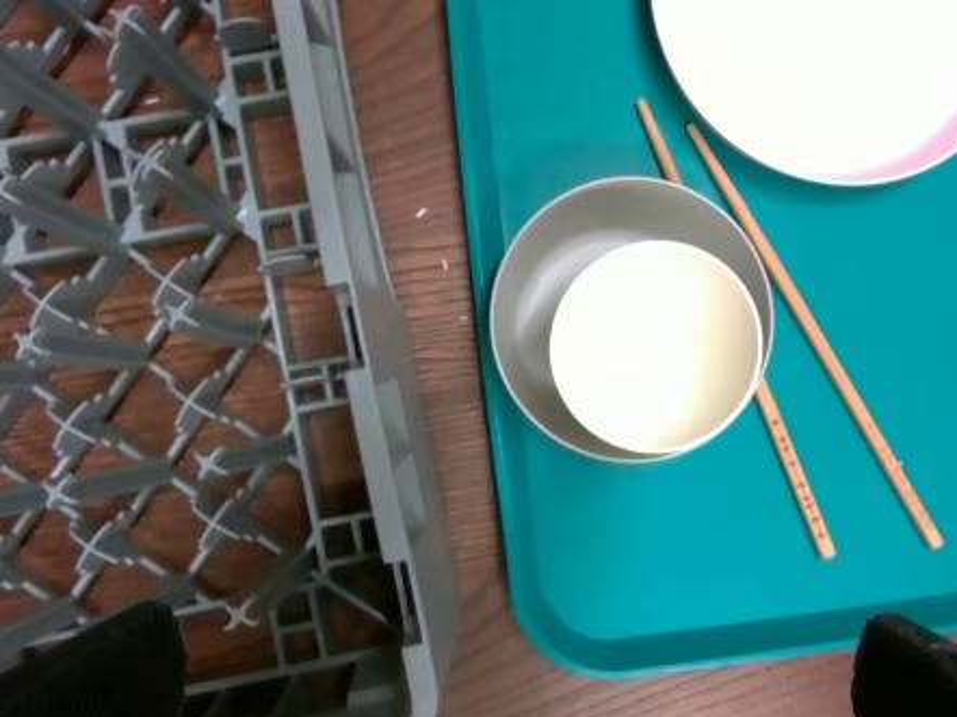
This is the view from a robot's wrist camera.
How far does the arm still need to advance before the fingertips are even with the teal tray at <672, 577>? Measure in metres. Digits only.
0.20
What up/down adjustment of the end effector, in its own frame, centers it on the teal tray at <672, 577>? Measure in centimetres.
16 down
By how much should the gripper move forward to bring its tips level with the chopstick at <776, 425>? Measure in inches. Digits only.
9
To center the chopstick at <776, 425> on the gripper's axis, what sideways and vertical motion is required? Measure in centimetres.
12 right; 9 down
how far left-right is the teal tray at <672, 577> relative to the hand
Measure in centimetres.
7 right
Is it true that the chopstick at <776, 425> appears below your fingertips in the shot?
no
